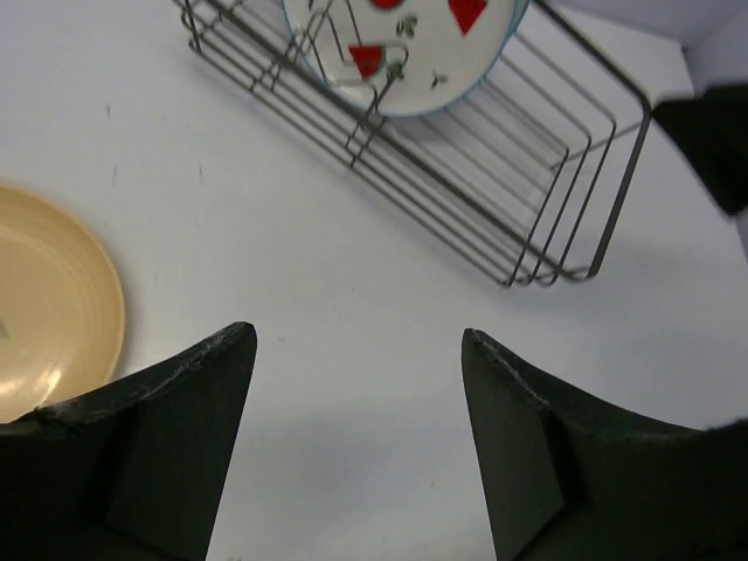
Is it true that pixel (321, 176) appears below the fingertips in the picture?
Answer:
no
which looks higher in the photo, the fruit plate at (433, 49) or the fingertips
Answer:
the fruit plate at (433, 49)
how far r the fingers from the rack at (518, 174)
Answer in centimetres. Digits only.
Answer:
44
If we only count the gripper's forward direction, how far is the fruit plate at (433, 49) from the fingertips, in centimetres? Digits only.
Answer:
33
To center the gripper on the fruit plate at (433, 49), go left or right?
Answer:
right
